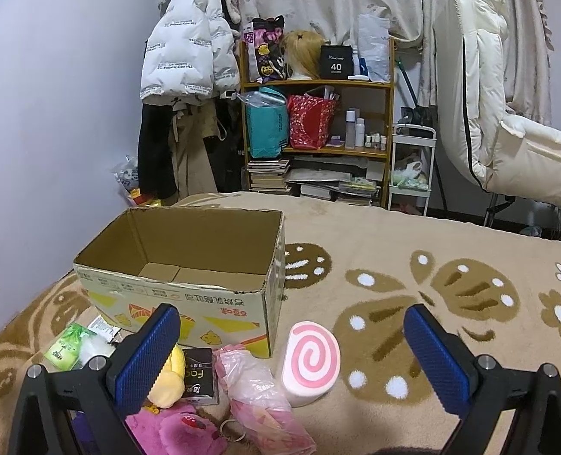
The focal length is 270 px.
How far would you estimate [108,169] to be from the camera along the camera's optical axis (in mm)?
1121

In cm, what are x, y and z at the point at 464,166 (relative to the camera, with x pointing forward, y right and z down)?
(72.5, 62.1, -21.1)

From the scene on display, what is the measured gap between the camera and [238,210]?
13.47 inches

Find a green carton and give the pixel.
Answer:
(65, 346)

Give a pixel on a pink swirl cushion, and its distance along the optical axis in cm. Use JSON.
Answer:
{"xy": [313, 363], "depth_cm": 21.6}

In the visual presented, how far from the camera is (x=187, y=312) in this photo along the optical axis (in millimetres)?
245

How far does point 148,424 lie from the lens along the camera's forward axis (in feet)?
0.530

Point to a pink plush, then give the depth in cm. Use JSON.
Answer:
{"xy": [177, 438], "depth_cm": 15.2}

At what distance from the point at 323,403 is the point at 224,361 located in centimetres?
10.9

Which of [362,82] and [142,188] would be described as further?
[142,188]

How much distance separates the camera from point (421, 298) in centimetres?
33.2

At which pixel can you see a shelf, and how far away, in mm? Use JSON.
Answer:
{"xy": [336, 151], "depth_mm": 1166}

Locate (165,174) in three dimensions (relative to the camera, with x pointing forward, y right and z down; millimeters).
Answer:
(1166, -551, -255)

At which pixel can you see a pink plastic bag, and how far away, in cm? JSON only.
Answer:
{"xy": [261, 408], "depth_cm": 19.1}

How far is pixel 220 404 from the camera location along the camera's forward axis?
22.3 cm

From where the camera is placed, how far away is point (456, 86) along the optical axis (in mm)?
638

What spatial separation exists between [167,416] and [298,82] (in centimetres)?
123.0

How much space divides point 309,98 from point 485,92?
74.7 cm

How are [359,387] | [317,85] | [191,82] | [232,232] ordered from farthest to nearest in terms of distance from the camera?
[317,85]
[191,82]
[232,232]
[359,387]

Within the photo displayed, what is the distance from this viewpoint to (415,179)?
1.079 m

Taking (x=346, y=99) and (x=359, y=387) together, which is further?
(x=346, y=99)

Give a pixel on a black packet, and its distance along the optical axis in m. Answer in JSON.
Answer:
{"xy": [199, 376], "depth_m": 0.231}

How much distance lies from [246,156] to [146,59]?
0.684 metres
